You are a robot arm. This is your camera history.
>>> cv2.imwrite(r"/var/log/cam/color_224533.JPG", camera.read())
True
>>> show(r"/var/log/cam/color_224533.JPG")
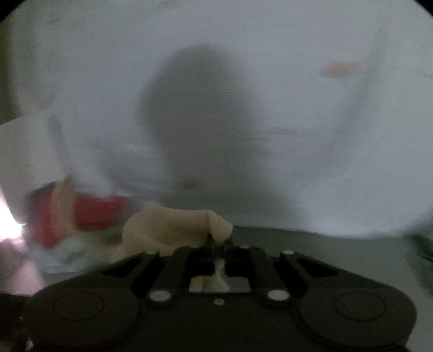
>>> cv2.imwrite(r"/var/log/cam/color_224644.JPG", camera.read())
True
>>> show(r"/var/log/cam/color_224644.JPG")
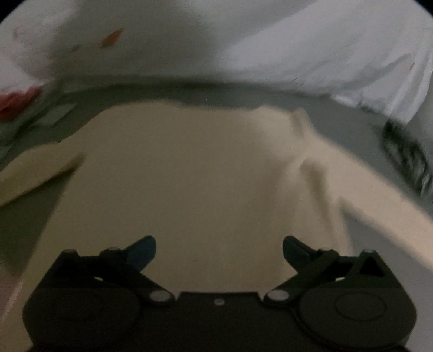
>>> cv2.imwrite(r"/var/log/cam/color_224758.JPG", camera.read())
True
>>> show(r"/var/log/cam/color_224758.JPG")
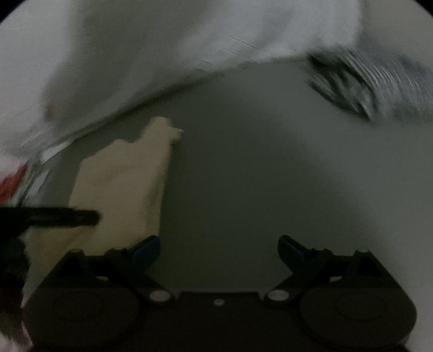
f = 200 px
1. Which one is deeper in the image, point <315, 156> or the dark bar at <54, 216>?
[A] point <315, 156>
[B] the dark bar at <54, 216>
[A] point <315, 156>
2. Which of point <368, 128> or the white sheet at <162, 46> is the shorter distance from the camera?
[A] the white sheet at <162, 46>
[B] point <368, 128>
[B] point <368, 128>
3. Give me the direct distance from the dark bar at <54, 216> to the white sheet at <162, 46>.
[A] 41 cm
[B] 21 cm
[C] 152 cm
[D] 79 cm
[A] 41 cm
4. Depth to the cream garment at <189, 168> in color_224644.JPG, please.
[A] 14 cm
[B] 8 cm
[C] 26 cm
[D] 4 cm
[C] 26 cm
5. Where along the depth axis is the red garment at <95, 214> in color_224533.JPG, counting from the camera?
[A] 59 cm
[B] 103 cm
[A] 59 cm
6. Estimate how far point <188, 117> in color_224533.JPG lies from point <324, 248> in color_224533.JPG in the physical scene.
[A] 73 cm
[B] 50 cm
[B] 50 cm
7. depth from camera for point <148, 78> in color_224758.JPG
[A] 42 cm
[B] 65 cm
[A] 42 cm
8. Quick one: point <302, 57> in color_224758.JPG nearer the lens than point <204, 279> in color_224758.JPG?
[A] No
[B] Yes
[A] No
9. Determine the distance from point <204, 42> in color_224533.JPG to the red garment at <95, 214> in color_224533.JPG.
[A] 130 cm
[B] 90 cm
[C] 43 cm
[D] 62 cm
[D] 62 cm
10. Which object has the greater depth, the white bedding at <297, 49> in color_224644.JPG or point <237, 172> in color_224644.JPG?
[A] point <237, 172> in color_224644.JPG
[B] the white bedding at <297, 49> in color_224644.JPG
[B] the white bedding at <297, 49> in color_224644.JPG
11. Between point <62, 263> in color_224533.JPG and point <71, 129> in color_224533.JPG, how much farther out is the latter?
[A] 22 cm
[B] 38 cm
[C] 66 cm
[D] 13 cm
[A] 22 cm
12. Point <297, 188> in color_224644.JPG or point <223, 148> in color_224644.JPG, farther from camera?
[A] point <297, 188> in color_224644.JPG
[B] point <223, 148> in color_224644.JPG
[B] point <223, 148> in color_224644.JPG
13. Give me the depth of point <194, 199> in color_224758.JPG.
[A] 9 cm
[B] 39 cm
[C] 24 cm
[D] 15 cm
[C] 24 cm
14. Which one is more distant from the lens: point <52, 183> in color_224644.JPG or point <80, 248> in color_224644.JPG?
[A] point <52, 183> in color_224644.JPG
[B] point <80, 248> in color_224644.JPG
[A] point <52, 183> in color_224644.JPG
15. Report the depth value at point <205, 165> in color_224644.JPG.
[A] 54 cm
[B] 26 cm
[B] 26 cm
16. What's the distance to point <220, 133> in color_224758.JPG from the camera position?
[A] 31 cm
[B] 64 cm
[A] 31 cm
